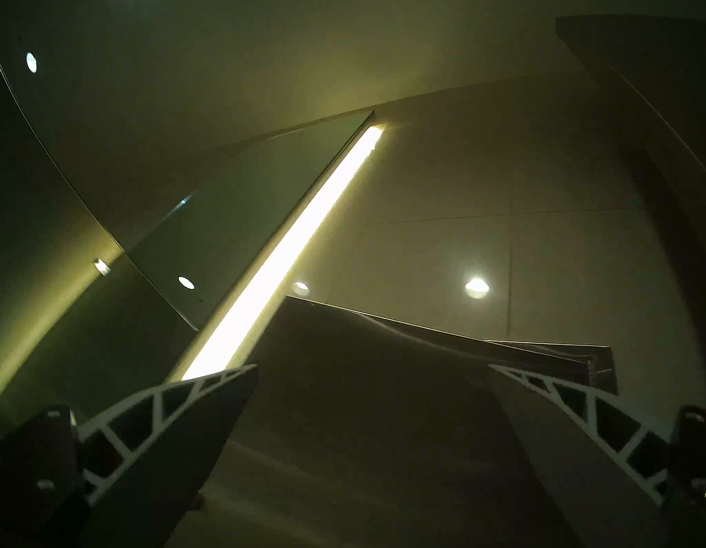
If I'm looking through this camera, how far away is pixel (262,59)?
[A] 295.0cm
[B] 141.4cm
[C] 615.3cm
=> B
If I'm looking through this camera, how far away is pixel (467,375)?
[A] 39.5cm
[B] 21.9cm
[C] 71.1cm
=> A
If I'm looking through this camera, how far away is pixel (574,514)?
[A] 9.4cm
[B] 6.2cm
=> B
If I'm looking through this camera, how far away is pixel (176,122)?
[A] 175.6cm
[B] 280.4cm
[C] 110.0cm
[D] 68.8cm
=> A
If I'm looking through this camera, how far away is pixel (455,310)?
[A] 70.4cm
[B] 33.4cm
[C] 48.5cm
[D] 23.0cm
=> C
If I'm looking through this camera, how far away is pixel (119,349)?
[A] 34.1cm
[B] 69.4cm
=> B
